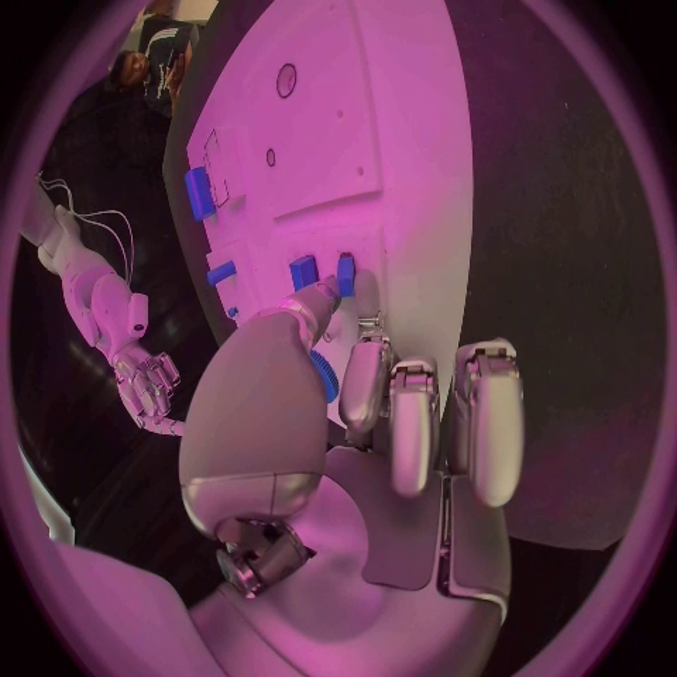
The camera is separated from the blue cylinder at (198, 191) by 18.5 centimeters.
From where the picture was taken, the small blue peg at (344, 272) is about 12.5 centimeters away.
The estimated depth of pixel (419, 282) from the camera is 11.6 centimeters.
Judging by eye, pixel (334, 154) is 9.8 centimeters from the camera.
Looking through the camera, pixel (319, 157) is about 10.4 centimeters away.
From where the picture was taken, pixel (353, 250) is about 12.5 centimeters away.
Pixel (484, 189) is at a depth of 7.0 centimeters.
Measured in 3D, the distance from the small blue peg at (344, 272) to pixel (419, 282) is 4.9 centimeters.
